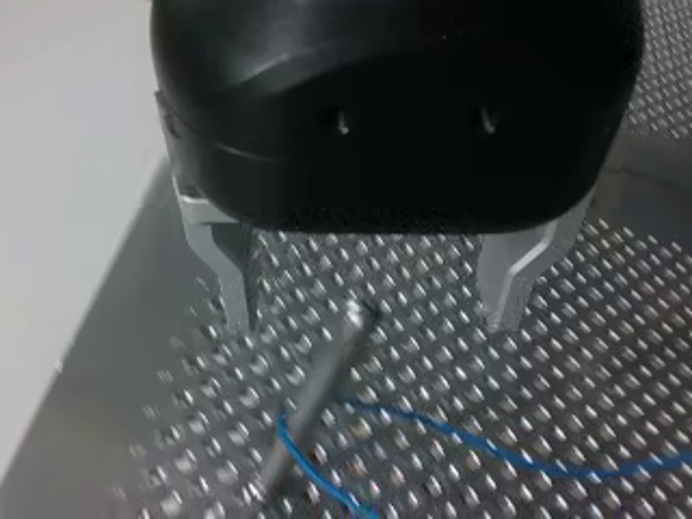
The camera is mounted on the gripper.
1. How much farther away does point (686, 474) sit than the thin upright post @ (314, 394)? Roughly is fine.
~6 inches
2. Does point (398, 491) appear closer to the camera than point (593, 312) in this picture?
yes
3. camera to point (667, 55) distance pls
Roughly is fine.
~26 inches
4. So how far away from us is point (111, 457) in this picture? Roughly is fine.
~12 inches
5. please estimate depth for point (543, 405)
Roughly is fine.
~15 inches
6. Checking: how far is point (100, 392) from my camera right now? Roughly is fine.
~12 inches
